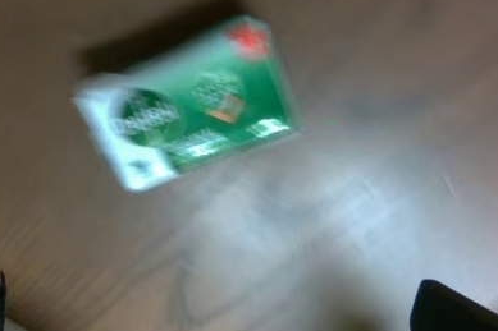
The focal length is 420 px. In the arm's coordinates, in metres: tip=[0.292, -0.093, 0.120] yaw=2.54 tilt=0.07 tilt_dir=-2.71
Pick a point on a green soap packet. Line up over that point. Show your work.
Green soap packet: at (193, 107)
Where the gripper would land: (199, 153)
Error right in the picture ≈ -0.003 m
Error up in the picture ≈ 0.021 m
Picture right, in the arm's axes = (cos(yaw), sin(yaw)) = (cos(2.54), sin(2.54)) = (-0.824, 0.566)
Picture up, in the arm's axes = (-sin(yaw), cos(yaw)) = (-0.566, -0.824)
Move = error right · picture right + error up · picture up = -0.003 · (-0.824, 0.566) + 0.021 · (-0.566, -0.824) = (-0.009, -0.019) m
Goal = tip + move = (0.292, -0.093) + (-0.009, -0.019) = (0.283, -0.112) m
Length of the move = √((-0.009)² + (-0.019)²) = 0.021 m
Lined up already (within 0.02 m)? 0.021 ≥ 0.02, so no
